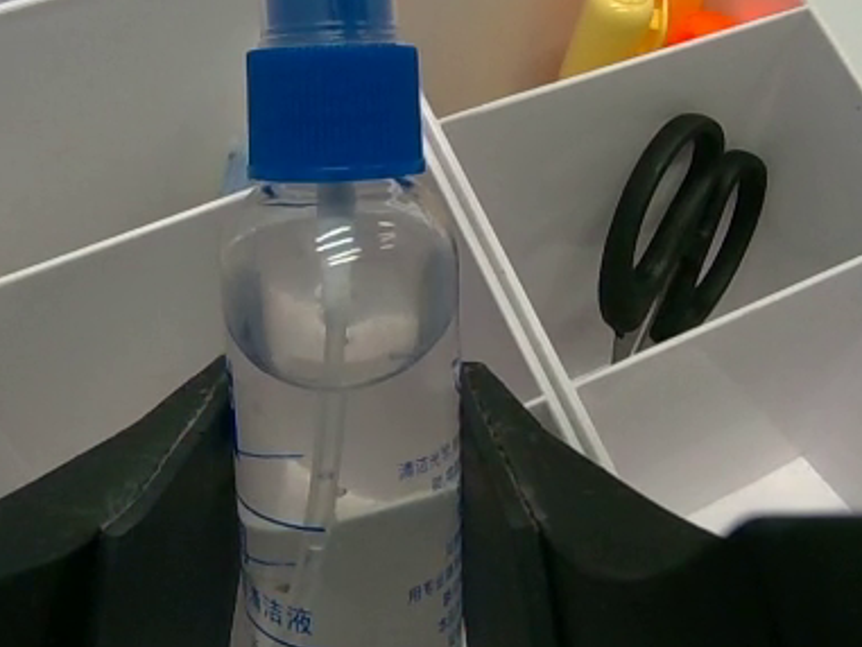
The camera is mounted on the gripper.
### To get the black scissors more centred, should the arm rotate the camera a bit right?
yes

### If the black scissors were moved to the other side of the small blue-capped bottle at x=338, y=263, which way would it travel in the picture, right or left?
left

